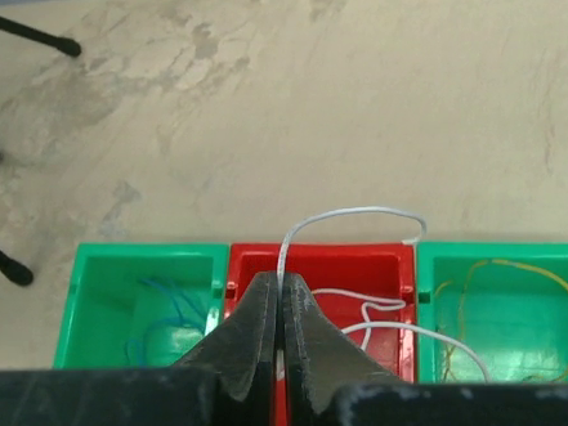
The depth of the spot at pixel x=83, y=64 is 555 millimeters.
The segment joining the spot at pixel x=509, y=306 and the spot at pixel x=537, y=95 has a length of 177 millimeters.
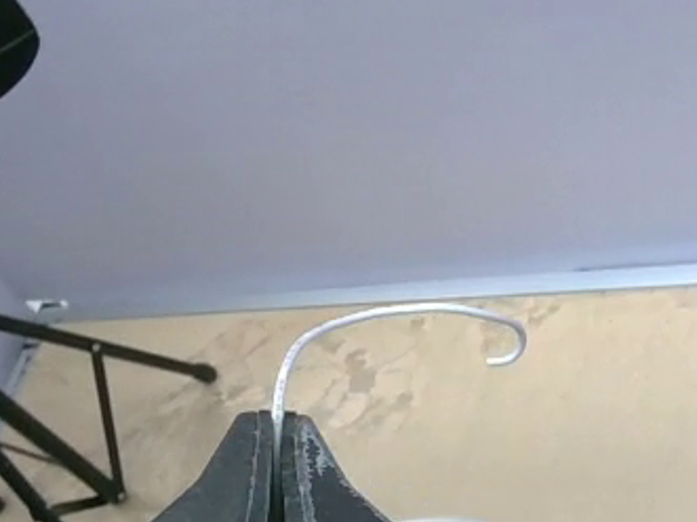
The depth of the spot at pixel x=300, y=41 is 632 millimeters.
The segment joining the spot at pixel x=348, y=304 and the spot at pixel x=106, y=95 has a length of 298 millimeters.
